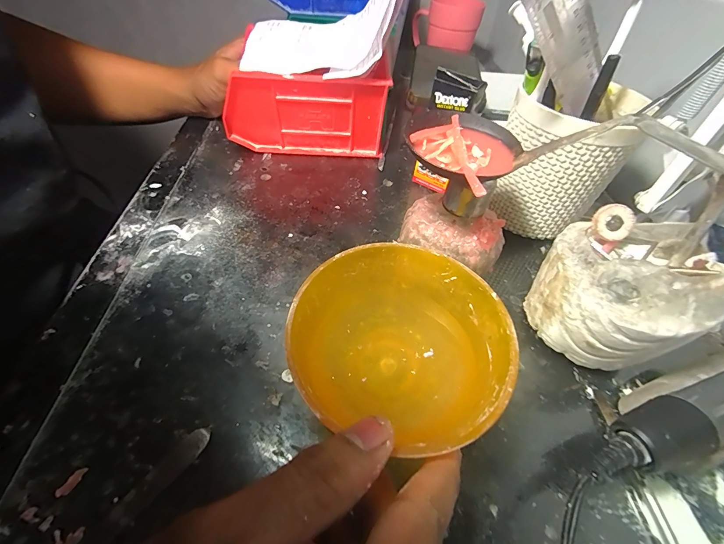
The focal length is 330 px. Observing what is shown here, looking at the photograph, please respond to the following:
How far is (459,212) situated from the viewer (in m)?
0.226

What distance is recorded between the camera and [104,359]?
8.17 inches

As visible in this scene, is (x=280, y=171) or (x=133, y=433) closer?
(x=133, y=433)

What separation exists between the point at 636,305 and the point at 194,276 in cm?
28.7

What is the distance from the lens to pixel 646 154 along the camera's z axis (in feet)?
1.138

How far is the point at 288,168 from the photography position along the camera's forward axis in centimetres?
35.9

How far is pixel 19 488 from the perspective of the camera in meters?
0.162

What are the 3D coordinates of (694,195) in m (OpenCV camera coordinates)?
(0.262, -0.060, 0.257)

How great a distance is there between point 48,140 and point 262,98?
0.568 ft

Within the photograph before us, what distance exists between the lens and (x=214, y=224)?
29.2 centimetres

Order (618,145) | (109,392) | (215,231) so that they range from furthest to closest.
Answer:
1. (215,231)
2. (618,145)
3. (109,392)

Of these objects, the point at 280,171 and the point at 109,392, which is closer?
the point at 109,392

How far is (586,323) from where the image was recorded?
7.43 inches

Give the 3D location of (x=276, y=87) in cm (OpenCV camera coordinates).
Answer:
(-8.1, -17.5, 31.0)

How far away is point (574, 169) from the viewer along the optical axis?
24.2cm

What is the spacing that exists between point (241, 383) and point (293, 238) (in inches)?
5.17

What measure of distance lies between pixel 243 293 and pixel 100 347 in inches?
3.72

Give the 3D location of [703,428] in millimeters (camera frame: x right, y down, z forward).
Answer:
(160, 73, 154)

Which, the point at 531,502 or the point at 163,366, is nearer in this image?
the point at 531,502

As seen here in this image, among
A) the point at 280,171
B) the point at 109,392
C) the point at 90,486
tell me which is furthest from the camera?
the point at 280,171

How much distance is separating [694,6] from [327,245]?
1.353 feet

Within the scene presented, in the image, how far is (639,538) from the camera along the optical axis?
16.6 cm

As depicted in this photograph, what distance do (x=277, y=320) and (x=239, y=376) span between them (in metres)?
0.045
